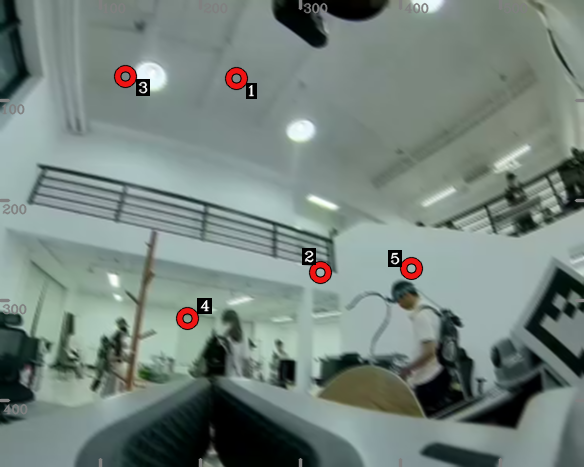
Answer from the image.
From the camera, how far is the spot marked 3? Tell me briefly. Maybe 10.7 feet.
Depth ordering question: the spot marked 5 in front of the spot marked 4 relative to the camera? Yes.
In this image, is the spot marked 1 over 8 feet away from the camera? Yes.
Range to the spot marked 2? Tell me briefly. 17.5 feet from the camera.
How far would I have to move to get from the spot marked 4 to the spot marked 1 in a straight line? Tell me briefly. approx 25.0 feet
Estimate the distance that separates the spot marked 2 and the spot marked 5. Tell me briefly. ~6.1 feet
